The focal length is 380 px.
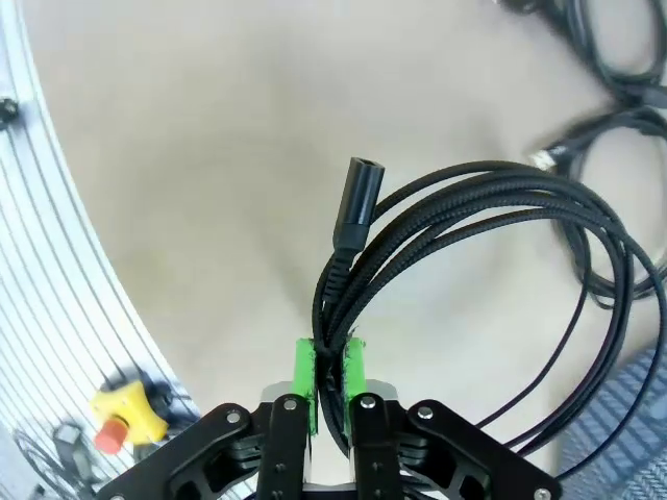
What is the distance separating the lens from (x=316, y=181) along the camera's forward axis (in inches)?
8.99

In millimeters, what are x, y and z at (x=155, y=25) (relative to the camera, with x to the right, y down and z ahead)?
(-114, -148, 189)

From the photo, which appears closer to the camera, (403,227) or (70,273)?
(403,227)

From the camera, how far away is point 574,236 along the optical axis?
0.784 ft

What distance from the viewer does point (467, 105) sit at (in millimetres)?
218

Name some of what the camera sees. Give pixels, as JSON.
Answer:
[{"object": "braided coiled cable", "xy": [349, 261]}]

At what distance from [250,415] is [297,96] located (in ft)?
0.594

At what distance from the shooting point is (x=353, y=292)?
0.426ft

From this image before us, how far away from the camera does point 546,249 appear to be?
0.254 m

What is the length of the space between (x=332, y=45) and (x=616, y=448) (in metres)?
0.371

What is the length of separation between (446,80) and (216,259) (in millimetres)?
188

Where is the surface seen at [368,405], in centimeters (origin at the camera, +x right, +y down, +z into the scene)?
(1.0, 4.2, 10.2)

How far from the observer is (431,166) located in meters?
0.229

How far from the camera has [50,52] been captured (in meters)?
0.184

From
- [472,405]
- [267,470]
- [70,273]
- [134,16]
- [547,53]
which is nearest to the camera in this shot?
[267,470]

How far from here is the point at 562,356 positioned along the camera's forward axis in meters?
0.288

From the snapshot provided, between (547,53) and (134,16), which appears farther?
(547,53)

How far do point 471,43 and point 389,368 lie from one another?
0.237m
